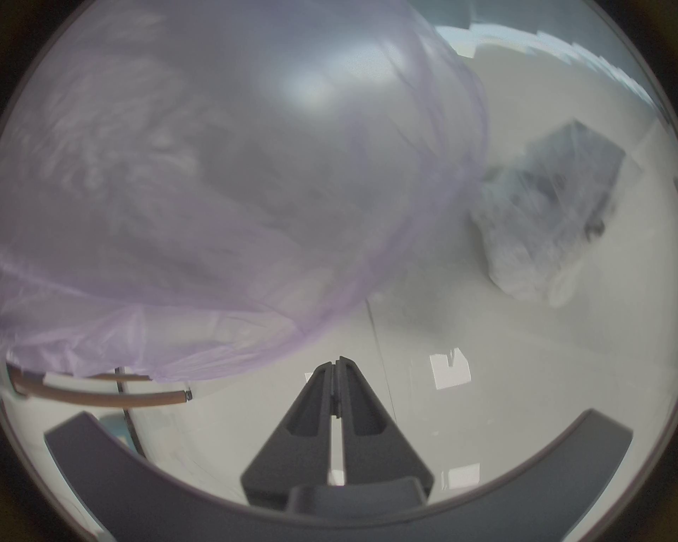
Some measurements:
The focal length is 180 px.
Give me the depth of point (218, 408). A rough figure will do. Around 0.22 meters
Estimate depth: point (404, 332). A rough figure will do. Around 0.13 meters
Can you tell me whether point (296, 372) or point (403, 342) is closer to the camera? Point (403, 342)
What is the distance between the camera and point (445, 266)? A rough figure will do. Around 0.13 meters
